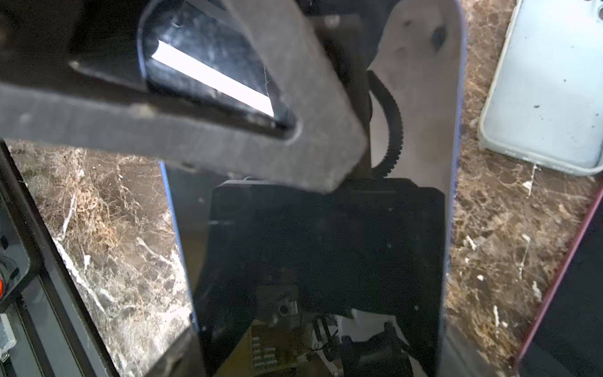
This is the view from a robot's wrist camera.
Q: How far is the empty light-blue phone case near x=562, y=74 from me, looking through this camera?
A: The depth is 7.4 in.
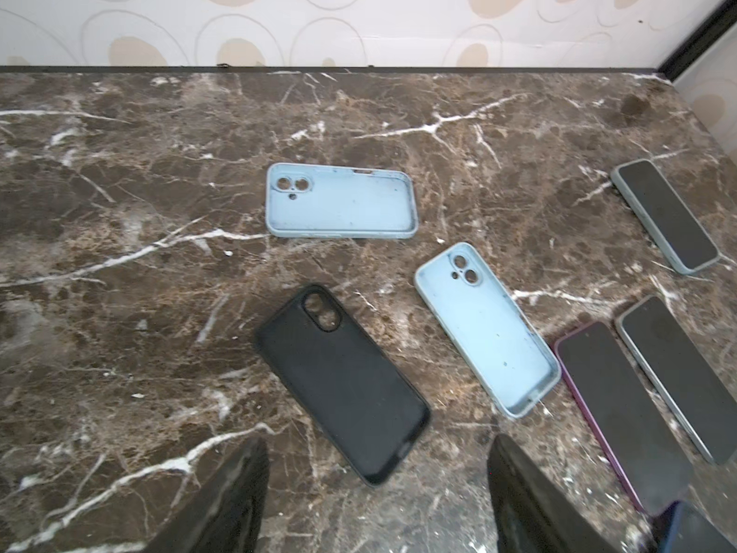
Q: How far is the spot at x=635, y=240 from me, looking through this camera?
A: The depth is 14.9 in.
